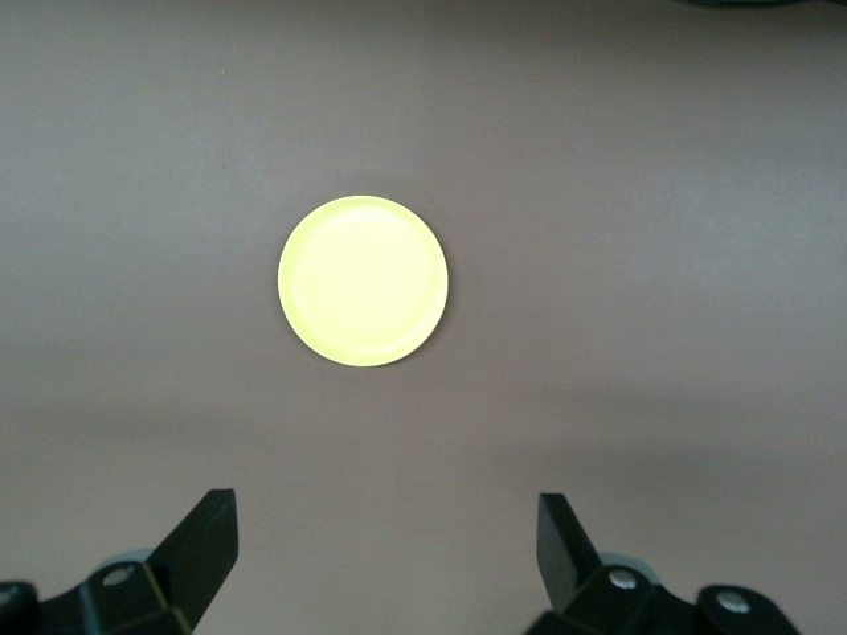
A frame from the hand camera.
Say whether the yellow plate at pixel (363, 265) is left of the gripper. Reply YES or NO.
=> YES.
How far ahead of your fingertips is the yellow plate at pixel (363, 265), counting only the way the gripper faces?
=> Around 16.0 in to go.
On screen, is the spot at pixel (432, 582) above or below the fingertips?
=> The spot at pixel (432, 582) appears below the fingertips in the photo.
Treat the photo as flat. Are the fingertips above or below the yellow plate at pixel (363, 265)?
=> The fingertips appear below the yellow plate at pixel (363, 265) in the photo.
